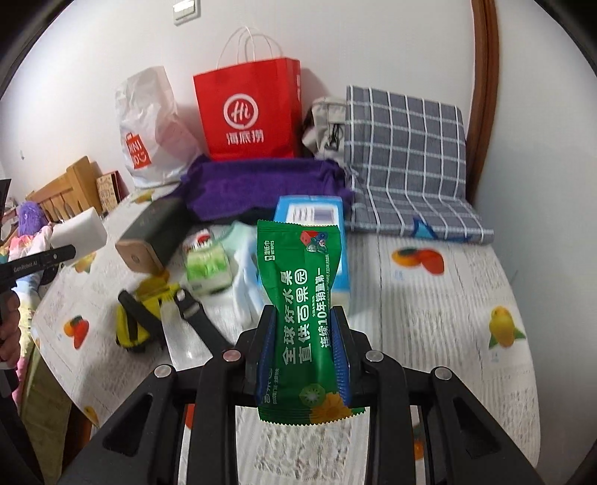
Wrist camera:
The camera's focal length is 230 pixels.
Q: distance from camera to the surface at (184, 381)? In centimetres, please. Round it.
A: 6
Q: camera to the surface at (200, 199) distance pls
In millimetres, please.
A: 444
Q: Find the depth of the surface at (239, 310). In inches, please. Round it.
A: 9
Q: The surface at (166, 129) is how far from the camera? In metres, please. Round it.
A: 0.42
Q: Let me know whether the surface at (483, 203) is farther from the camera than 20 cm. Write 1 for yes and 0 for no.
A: 1
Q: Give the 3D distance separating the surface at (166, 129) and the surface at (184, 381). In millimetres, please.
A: 571
